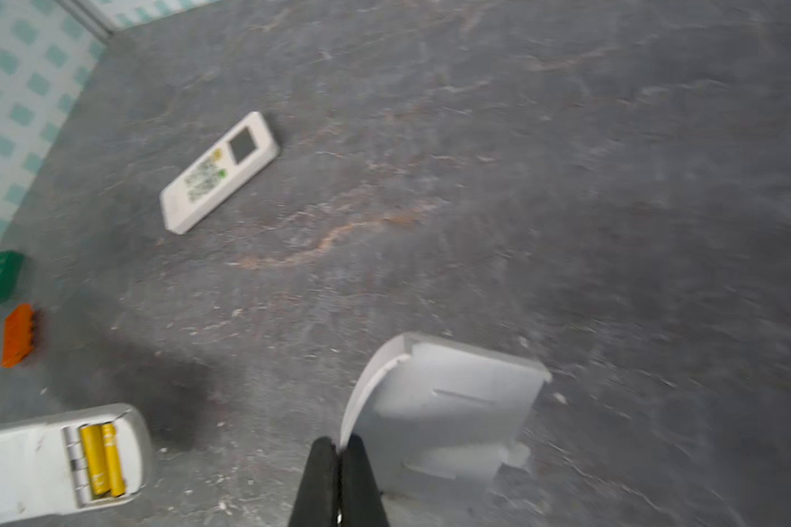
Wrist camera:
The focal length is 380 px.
In the real world, the longest dimension of the long white plastic remote control is about 133mm.
In camera coordinates, the long white plastic remote control has a depth of 350mm.
